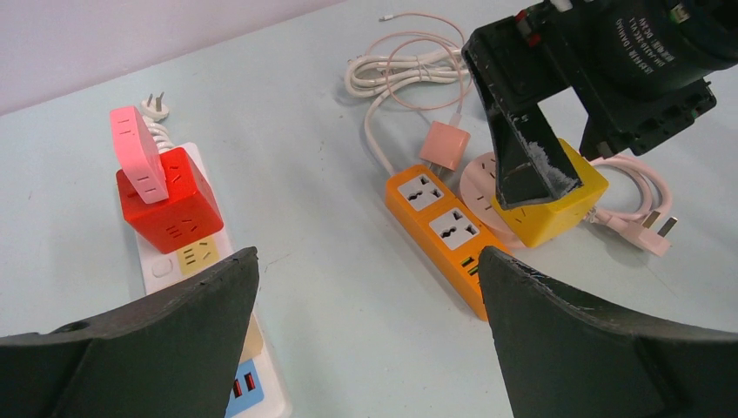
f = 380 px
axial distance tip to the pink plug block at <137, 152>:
11.1 centimetres
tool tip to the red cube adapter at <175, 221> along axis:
11.1 centimetres
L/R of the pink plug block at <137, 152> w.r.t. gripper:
Left
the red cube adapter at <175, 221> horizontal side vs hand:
Left
